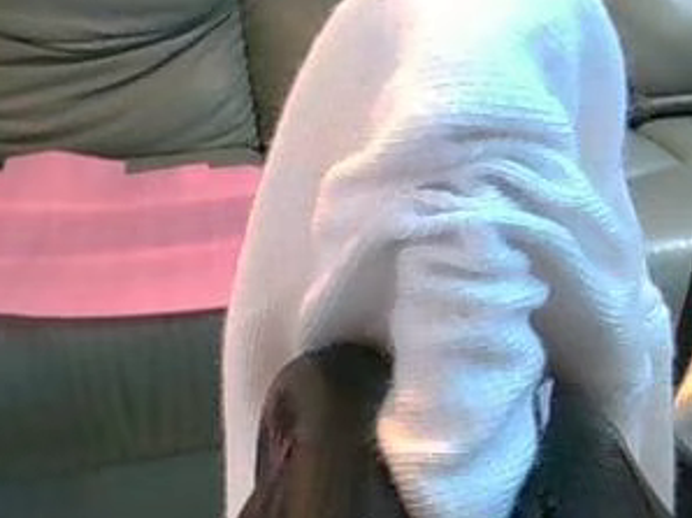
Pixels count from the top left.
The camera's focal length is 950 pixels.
Question: Is the white cloth at (x=477, y=205) less than 3.5 cm away from where the picture was taken? Answer yes or no.
Answer: No

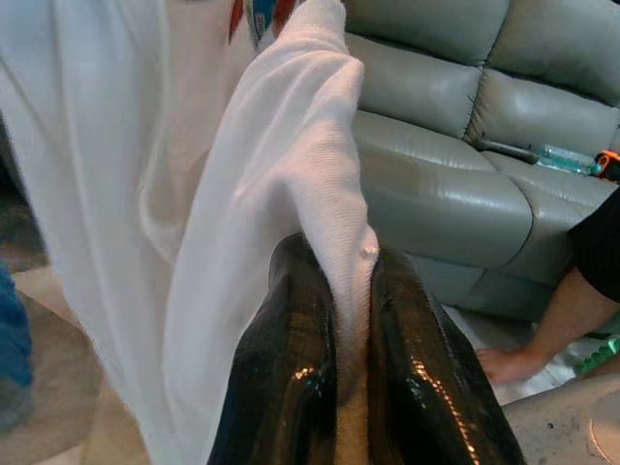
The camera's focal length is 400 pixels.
Question: Is the spot at pixel (x=274, y=302) less than 15 cm away from where the picture was taken? Answer yes or no.
Answer: Yes

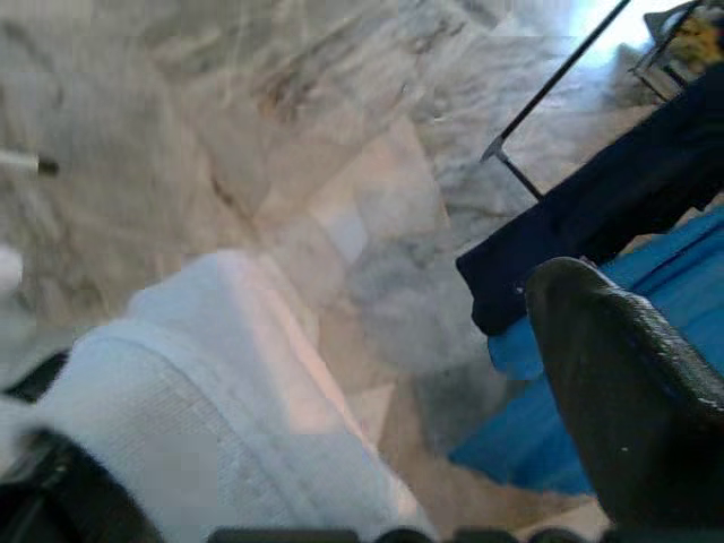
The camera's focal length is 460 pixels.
Question: Is the spot at pixel (x=197, y=270) less than 20 cm away from where the picture was taken? Answer yes or no.
Answer: Yes

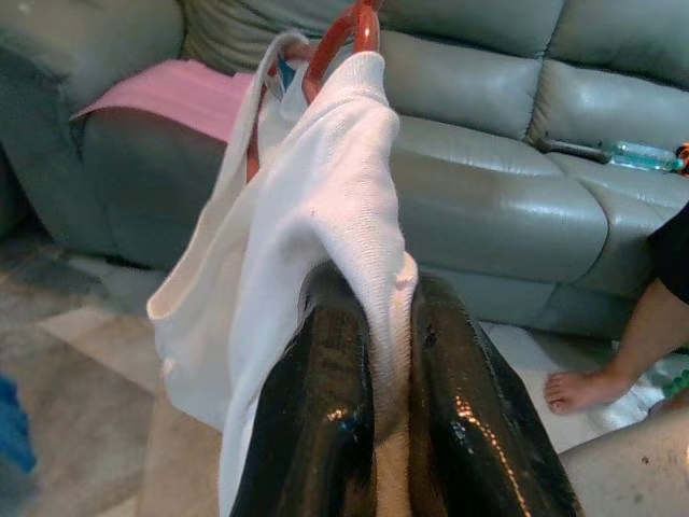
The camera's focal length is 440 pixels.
Question: Is the spot at pixel (x=508, y=185) less than 140 cm away from where the picture was taken? Answer yes or no.
Answer: Yes

